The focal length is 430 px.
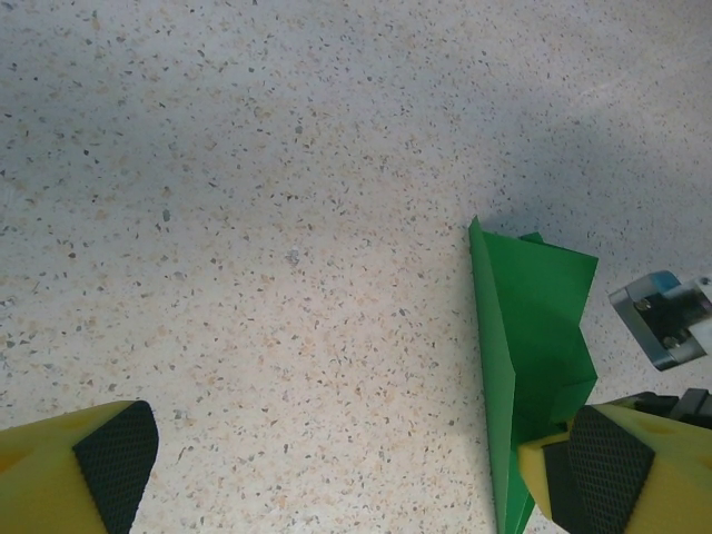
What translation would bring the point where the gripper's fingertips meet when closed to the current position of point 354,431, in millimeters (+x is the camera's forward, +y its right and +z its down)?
(136, -2, 53)

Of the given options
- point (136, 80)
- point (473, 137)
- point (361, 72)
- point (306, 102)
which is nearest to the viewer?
point (136, 80)

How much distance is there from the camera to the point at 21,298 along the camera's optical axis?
16.9 cm

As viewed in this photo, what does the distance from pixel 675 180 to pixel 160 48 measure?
0.474 metres

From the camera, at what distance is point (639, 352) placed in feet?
1.188

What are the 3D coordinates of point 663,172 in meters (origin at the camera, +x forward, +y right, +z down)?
(0.423, 0.304, -0.092)

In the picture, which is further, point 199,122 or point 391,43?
point 391,43

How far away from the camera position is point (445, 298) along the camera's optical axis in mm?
270

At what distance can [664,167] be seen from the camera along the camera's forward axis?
425 mm

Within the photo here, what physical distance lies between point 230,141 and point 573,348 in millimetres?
245

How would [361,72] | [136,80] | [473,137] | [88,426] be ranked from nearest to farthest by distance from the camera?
[88,426]
[136,80]
[361,72]
[473,137]

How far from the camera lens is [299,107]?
240 millimetres

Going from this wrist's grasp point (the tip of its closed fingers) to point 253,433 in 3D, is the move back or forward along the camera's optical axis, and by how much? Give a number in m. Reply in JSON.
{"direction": "forward", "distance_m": 0.111}

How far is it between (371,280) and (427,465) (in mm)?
111

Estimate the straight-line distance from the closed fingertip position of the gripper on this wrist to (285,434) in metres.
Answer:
0.133

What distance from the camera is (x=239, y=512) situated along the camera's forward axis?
0.197 m

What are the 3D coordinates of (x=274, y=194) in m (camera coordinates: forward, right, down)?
(0.226, -0.043, -0.038)

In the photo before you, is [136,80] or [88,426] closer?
[88,426]

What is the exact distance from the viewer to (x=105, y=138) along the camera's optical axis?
0.627 ft

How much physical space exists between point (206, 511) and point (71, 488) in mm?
144

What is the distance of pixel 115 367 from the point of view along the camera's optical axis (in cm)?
18.1

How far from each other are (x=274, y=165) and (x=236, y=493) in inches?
6.33

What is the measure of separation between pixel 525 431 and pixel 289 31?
272 mm

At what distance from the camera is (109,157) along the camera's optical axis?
0.191 metres

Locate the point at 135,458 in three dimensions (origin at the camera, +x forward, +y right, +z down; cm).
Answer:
(8.6, -4.4, 3.9)

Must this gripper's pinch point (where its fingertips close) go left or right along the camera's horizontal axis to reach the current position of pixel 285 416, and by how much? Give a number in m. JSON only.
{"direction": "left", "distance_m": 0.036}

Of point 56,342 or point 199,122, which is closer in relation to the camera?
point 56,342
